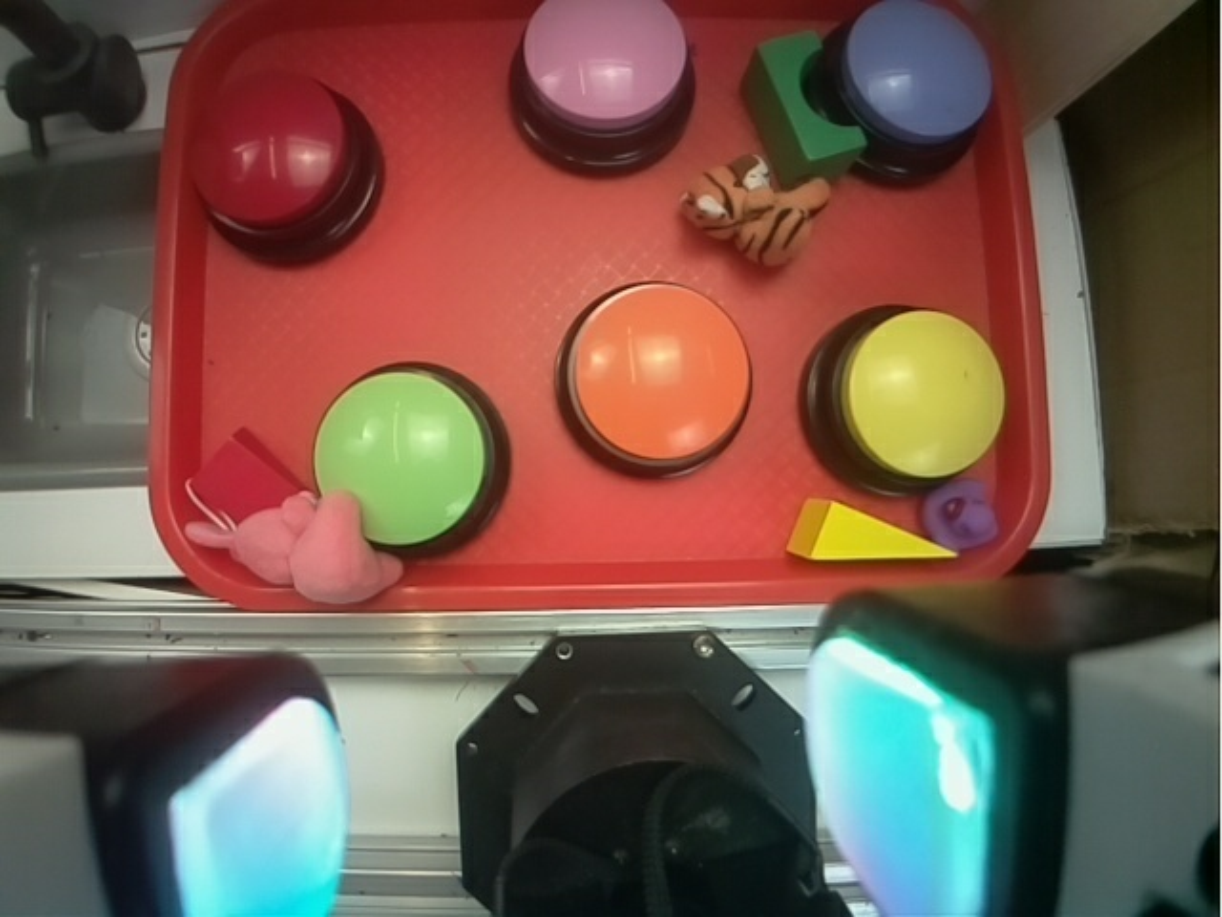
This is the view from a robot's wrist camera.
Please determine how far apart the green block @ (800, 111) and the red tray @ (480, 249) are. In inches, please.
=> 6.1 inches.
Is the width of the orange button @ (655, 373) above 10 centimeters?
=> No.
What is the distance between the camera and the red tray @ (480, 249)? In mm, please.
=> 296 millimeters.
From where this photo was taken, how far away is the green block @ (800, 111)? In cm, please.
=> 26.8 centimeters.
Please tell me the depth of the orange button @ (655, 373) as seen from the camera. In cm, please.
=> 26.8 centimeters.
